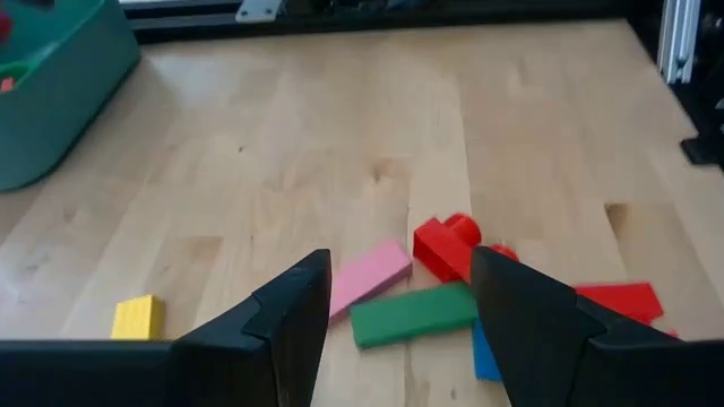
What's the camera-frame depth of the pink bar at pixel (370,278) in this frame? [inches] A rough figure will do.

The depth is 9 inches.

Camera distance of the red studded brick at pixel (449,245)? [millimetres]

Roughly 222 millimetres from the viewpoint.

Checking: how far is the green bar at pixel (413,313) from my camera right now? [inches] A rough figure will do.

Depth: 9 inches.

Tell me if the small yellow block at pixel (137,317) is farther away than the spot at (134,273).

no

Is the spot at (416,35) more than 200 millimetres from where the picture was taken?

yes

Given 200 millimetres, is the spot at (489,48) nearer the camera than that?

no

